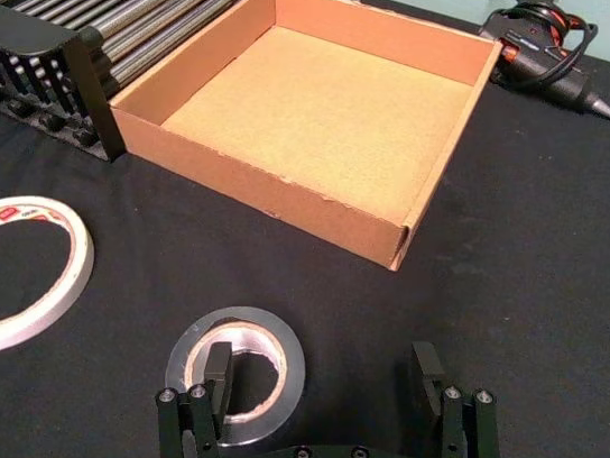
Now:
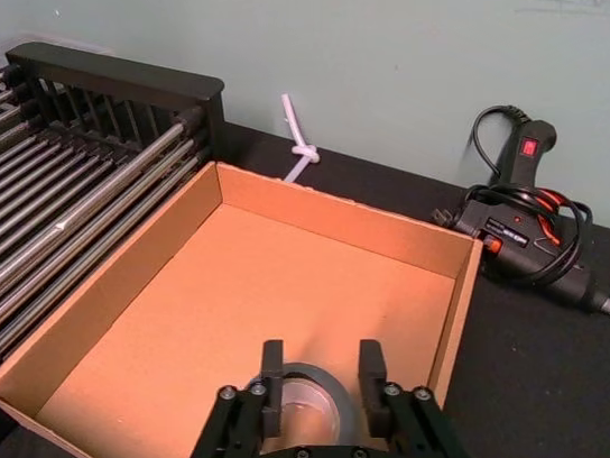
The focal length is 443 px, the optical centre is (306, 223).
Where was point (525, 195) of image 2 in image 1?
[543, 10]
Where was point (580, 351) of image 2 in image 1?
[570, 136]
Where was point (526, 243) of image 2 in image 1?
[538, 50]
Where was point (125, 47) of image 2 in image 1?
out of view
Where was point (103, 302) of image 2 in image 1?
[187, 73]
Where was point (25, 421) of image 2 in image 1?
[140, 133]
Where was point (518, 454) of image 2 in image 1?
[511, 189]
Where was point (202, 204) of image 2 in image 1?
[261, 18]
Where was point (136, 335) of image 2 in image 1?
[211, 104]
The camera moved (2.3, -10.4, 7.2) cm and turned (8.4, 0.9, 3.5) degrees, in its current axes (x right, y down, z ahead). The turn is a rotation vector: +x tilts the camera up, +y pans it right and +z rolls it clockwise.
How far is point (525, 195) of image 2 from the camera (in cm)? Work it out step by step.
Match in image 1: (543, 10)
Lens distortion: small
Without the rotation = (543, 10) rotated by (-8.4, -0.9, -3.5) degrees = (510, 74)
Disparity in y = 74 − 195 = -121 px
Pixels from centre = 74 − 223 = -149 px
Depth = (focal length × move down − pixels from centre × move ahead) / disparity = (443 × (-10.4) − (-149) × 7.2) / (-121) = (-4607.2 − (-1072.8)) / (-121) = -3534.4 / (-121) = 29.2 cm
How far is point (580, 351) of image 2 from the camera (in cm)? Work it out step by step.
Match in image 1: (570, 136)
Lens distortion: small
Without the rotation = (570, 136) rotated by (-8.4, -0.9, -3.5) degrees = (552, 187)
Disparity in y = 187 − 351 = -164 px
Pixels from centre = 187 − 223 = -36 px
Depth = (focal length × move down − pixels from centre × move ahead) / disparity = (443 × (-10.4) − (-36) × 7.2) / (-164) = (-4607.2 − (-259.2)) / (-164) = -4348 / (-164) = 26.5 cm
